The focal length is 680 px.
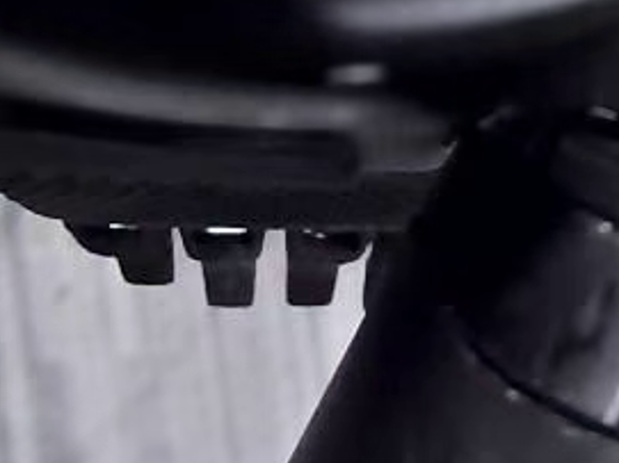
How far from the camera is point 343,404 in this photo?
60 mm

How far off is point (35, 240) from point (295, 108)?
2.020ft

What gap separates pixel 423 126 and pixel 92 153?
0.027m

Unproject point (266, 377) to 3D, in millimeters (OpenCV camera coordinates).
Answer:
(-45, 150, 691)

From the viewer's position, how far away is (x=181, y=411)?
640 millimetres

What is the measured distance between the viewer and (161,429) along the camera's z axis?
62.5 centimetres

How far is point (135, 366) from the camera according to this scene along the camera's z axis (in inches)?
24.81

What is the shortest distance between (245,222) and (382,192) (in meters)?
0.030

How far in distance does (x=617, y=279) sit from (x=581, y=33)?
0.018 m

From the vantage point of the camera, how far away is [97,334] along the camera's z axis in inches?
24.44

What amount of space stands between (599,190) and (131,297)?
2.053 ft

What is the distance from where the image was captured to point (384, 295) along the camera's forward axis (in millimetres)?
61

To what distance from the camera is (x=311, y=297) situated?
5.59 inches

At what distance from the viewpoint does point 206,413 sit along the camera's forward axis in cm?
65.1

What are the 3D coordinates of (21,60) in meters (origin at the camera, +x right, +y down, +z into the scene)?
(-0.020, -0.011, 0.050)

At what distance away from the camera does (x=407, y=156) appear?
60 mm

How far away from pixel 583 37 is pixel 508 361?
0.075 ft

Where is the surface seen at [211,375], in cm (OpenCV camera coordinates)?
(-9.8, 14.2, 66.3)
